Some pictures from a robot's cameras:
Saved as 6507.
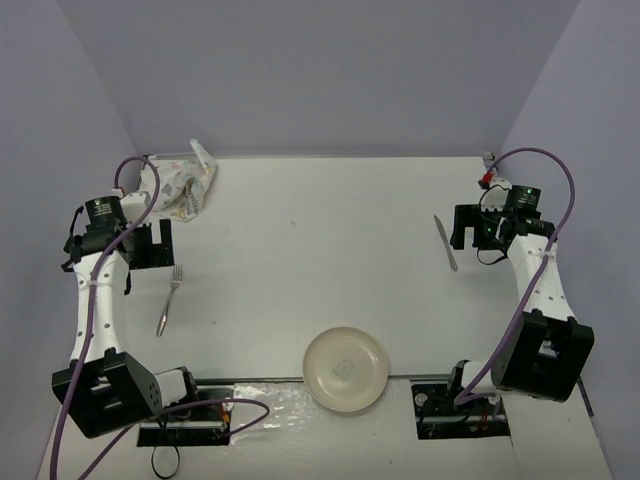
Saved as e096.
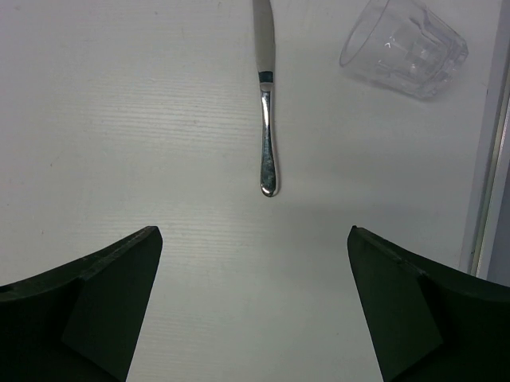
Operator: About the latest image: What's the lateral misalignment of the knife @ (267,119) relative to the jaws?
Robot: right: 1.2 centimetres
